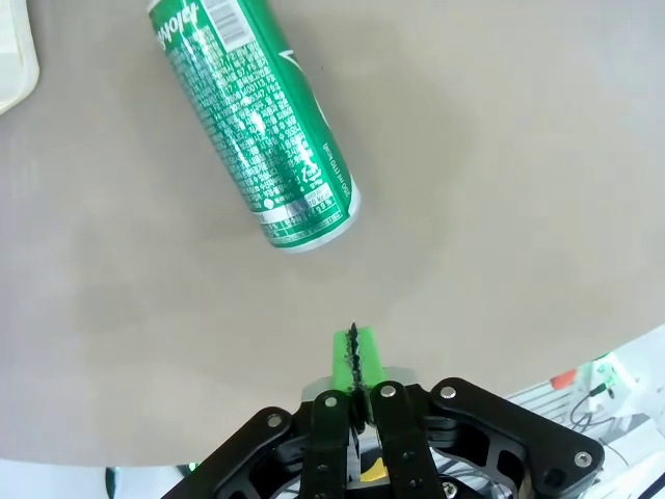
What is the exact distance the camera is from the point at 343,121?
0.194 metres

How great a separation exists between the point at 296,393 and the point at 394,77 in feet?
0.766

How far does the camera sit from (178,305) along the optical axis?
235 millimetres

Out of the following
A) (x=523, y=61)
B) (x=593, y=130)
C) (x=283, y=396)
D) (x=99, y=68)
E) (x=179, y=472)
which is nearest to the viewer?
(x=99, y=68)

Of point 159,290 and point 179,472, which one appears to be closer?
point 159,290

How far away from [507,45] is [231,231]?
0.657 ft

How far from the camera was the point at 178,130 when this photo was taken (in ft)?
0.606

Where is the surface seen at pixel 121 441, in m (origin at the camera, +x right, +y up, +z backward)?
(-0.211, -0.169, -0.293)

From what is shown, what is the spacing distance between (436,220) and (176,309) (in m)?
0.181

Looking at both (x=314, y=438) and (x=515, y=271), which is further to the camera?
(x=515, y=271)

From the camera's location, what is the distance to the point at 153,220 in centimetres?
20.6

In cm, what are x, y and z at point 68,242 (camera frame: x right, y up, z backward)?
(-18.0, 1.5, -20.3)

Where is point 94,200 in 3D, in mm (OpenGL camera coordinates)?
(-151, 40, -194)

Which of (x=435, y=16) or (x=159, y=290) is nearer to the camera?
(x=435, y=16)

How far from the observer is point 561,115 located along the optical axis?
203 millimetres

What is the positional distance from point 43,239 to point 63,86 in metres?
0.104

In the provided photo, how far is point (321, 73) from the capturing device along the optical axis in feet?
0.593

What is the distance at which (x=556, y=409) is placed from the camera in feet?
1.865

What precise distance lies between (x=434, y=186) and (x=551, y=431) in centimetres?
16.5

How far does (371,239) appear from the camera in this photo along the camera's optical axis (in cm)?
22.9

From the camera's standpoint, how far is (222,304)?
0.238 metres

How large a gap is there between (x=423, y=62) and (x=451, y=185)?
0.076 m

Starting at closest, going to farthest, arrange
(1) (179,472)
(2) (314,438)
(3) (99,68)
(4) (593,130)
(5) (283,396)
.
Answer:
1. (2) (314,438)
2. (3) (99,68)
3. (4) (593,130)
4. (5) (283,396)
5. (1) (179,472)
